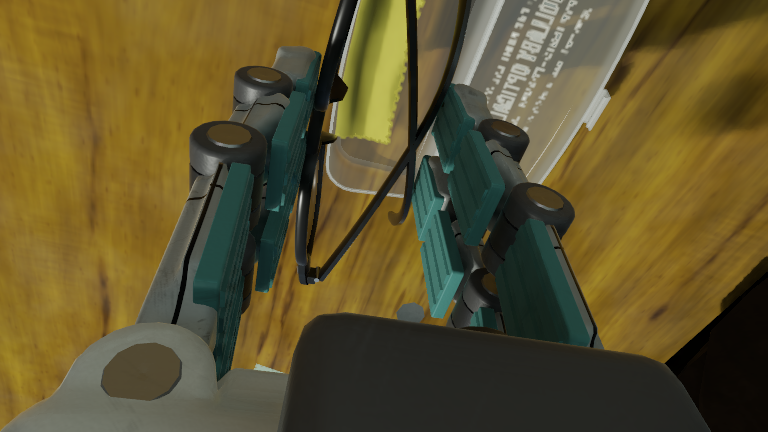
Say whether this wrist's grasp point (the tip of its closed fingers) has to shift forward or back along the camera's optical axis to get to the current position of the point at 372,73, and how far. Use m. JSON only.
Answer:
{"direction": "forward", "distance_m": 0.086}

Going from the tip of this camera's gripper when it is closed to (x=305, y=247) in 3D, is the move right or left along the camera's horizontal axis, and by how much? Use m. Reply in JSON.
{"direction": "left", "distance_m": 0.025}

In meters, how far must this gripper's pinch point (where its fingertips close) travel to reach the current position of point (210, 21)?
0.130

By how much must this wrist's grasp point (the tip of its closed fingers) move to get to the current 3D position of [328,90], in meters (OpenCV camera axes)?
(-0.012, -0.020, -0.008)

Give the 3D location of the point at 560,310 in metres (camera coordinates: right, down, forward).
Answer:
(0.029, 0.016, 0.077)

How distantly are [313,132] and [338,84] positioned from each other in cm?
2.3

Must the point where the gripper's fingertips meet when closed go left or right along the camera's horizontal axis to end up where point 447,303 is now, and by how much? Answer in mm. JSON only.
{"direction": "right", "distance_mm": 22}

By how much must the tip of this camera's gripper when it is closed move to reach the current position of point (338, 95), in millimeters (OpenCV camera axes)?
(-12, -24, 14)

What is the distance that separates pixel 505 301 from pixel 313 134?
0.089m

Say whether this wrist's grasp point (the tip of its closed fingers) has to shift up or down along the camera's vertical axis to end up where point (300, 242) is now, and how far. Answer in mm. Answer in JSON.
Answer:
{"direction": "down", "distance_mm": 28}

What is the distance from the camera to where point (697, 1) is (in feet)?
0.723

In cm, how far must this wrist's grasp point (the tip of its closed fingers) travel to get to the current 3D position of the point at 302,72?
3.5

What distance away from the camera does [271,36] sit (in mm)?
226

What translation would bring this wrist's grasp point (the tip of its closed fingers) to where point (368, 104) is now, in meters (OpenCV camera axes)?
(-0.004, -0.041, 0.096)

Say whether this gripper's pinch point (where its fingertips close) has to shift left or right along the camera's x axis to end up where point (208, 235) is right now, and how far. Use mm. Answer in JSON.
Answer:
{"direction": "left", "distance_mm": 22}

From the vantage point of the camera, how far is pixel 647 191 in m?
0.287

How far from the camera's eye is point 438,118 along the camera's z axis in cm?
15.9

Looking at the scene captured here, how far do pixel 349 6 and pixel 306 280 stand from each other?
0.364ft

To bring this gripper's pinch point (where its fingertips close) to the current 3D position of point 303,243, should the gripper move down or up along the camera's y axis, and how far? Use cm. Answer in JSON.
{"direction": "down", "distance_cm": 2.8}

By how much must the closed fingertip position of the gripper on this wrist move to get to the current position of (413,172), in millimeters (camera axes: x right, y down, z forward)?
(15, 2, 17)
